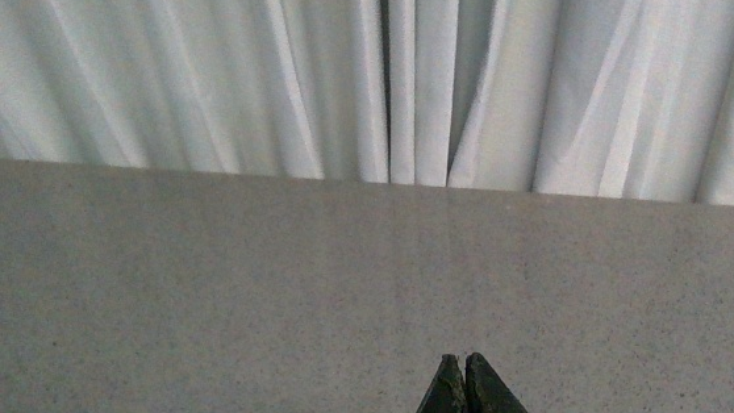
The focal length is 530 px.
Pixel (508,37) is 184 mm above the tabletop.
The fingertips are 229 mm off the tabletop.
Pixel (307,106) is 97 mm above the tabletop.
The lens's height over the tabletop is 304 mm.
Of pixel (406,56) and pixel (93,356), pixel (406,56) is higher.
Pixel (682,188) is 16 mm above the tabletop.
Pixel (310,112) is 89 mm above the tabletop.
